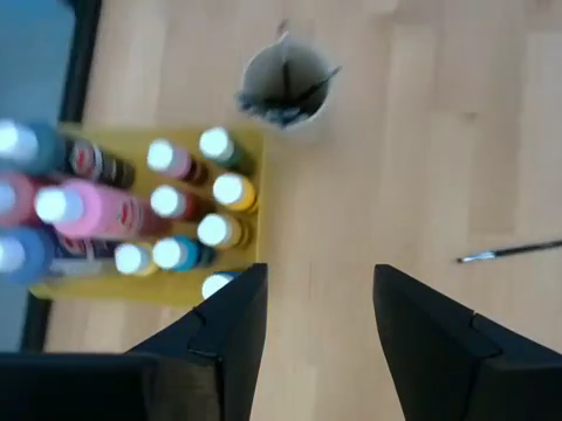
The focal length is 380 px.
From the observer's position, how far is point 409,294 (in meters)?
0.084

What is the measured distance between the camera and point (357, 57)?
44.3 centimetres

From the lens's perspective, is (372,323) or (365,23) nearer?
(372,323)

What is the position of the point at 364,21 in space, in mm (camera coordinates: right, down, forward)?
(99, -224, 447)

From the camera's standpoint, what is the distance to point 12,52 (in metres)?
1.549

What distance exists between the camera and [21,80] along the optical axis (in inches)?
59.93

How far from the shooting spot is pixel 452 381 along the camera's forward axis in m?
0.064

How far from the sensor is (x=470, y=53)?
422 millimetres

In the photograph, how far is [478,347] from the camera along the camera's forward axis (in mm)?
60

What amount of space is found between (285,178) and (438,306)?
36.8 cm

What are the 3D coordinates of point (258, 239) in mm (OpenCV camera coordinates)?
(-25, 32, 423)

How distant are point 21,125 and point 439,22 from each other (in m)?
0.442

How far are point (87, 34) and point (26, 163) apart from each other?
253 mm

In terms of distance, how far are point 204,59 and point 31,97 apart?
1.386 m

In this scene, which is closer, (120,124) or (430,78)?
(430,78)

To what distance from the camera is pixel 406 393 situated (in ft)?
0.271

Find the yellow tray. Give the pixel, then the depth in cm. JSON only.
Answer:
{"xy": [160, 287], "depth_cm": 44.6}

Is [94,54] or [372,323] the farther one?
[94,54]
